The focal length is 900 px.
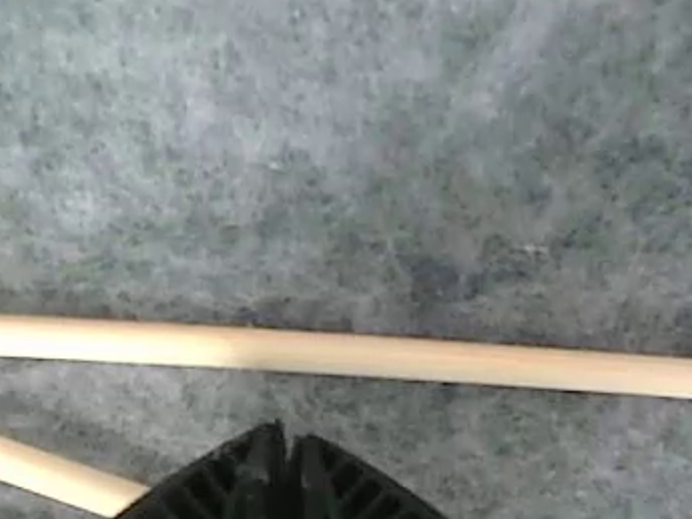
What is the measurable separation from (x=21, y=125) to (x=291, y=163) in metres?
0.036

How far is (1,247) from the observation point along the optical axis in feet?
0.403

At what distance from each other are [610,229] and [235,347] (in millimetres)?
54

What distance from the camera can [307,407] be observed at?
0.412 ft

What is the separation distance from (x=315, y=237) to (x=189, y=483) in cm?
3.7

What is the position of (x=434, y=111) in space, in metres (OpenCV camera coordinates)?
(0.012, -0.020, 0.121)

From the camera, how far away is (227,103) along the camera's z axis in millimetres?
121

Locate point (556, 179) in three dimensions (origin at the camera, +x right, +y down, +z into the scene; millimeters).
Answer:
(28, -11, 122)

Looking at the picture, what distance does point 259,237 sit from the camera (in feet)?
0.403

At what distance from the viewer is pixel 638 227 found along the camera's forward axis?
0.405ft

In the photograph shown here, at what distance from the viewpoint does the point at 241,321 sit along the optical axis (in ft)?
0.407

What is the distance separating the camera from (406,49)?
0.120 metres

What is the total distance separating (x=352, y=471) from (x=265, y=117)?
4.8 centimetres

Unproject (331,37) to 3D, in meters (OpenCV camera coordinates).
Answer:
(-0.002, -0.029, 0.120)

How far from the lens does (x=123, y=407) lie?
125 mm

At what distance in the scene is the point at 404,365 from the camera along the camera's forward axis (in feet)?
0.399

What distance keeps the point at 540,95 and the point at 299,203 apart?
0.035 metres
